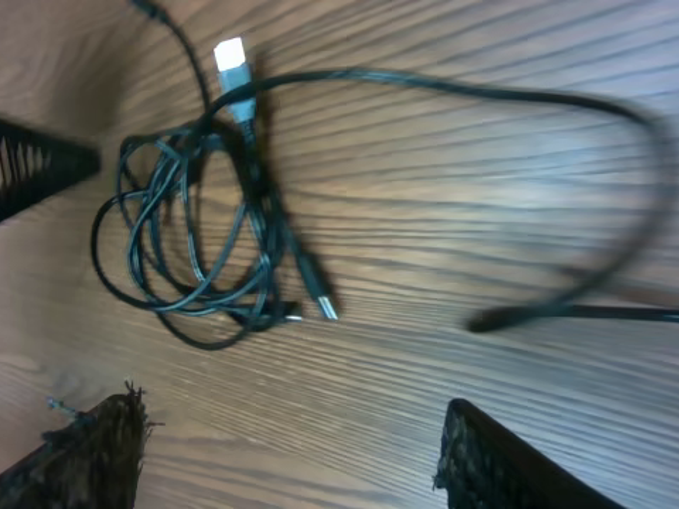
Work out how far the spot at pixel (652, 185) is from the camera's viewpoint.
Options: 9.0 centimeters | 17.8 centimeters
17.8 centimeters
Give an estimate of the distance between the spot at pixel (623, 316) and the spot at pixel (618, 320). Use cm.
0.2 centimeters
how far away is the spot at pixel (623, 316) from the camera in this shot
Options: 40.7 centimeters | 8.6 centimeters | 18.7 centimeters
18.7 centimeters
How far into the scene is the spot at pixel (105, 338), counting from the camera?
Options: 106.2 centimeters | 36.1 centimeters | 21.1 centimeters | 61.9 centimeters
36.1 centimeters
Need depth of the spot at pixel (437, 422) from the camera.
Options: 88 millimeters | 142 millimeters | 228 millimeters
228 millimeters
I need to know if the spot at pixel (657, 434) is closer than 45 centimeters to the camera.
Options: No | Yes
Yes
